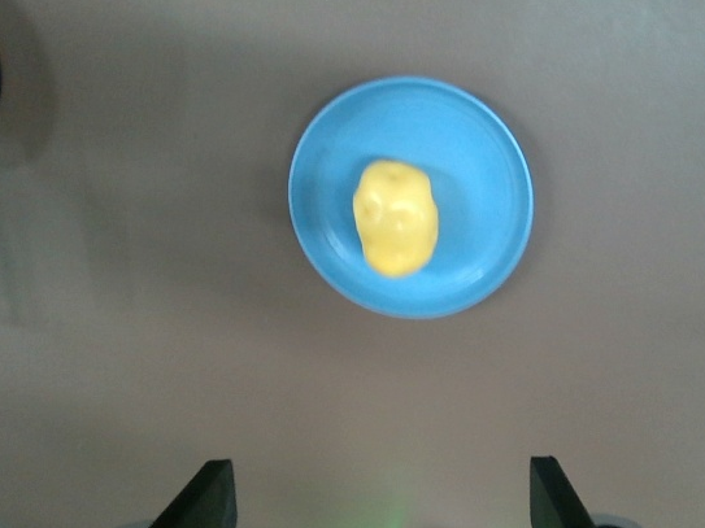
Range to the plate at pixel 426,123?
38.7 centimetres

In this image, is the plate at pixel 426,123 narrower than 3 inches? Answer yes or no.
no

